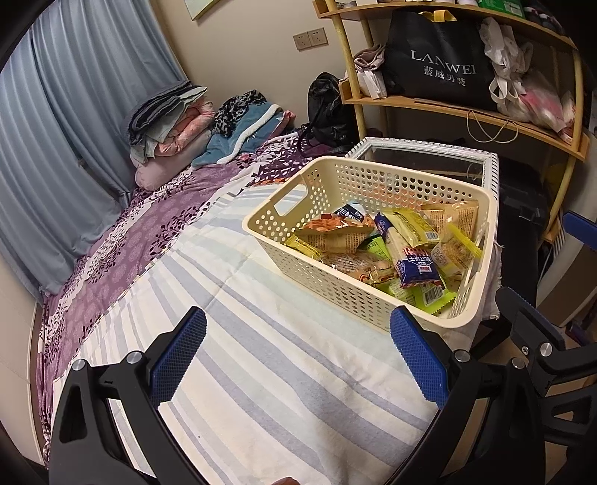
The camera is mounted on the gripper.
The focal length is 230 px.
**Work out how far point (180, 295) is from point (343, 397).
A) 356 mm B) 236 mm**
A

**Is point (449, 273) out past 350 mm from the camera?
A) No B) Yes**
A

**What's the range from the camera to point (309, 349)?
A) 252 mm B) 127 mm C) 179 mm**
A

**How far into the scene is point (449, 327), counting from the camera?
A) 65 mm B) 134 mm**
B

